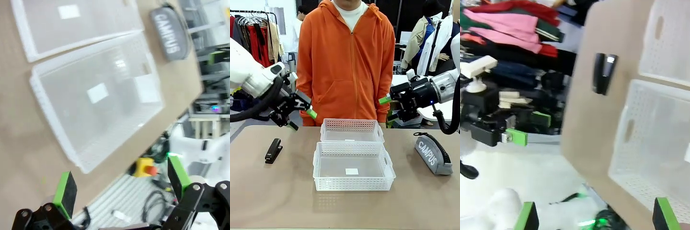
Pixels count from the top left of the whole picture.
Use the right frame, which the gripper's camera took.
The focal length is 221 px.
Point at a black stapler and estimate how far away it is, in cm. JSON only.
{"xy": [604, 72], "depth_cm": 60.0}
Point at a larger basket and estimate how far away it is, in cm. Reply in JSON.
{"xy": [640, 175], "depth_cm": 48.8}
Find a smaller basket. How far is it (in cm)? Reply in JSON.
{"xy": [652, 59], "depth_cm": 40.1}
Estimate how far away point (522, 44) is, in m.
1.467
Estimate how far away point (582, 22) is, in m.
2.070
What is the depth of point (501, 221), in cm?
64.9
